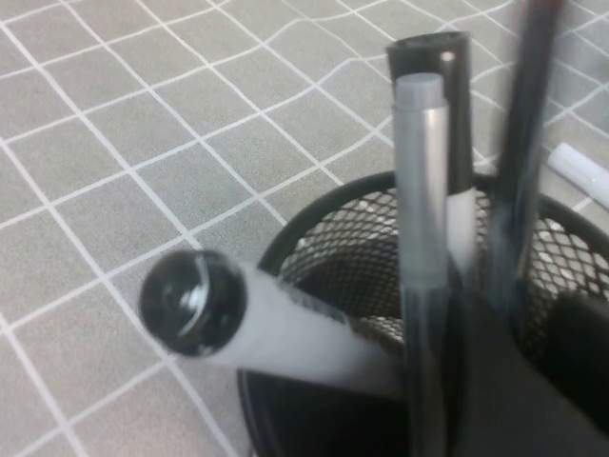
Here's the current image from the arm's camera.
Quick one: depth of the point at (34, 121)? It's about 0.293 m away.
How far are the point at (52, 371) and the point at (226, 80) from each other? Roughly 0.188 m in a straight line.
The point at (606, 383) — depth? 0.090 m from the camera.
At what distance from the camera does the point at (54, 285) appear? Estimated at 0.231 m.
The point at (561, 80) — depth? It's 0.356 m away.
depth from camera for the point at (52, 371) Looks like 0.208 m.
